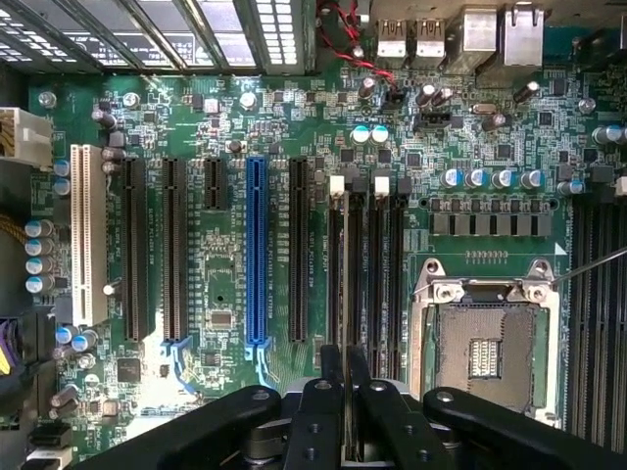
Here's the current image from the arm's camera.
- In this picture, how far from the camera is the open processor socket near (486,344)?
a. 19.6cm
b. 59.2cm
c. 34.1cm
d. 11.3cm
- a.
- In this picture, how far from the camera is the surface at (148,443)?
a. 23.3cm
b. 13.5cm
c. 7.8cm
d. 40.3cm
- c.
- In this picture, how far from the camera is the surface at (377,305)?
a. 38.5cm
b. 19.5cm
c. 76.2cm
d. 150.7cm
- b.
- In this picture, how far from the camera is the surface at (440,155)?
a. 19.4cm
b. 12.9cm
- a.
